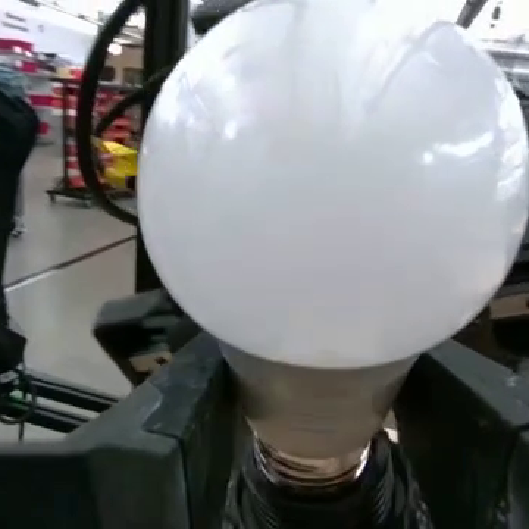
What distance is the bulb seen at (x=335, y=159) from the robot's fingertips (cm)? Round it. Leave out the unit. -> 6
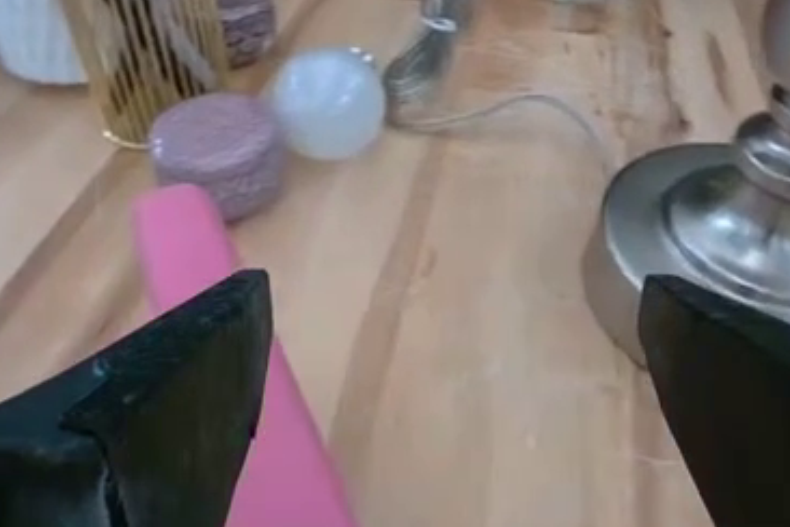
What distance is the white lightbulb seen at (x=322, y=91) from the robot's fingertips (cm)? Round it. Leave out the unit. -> 25
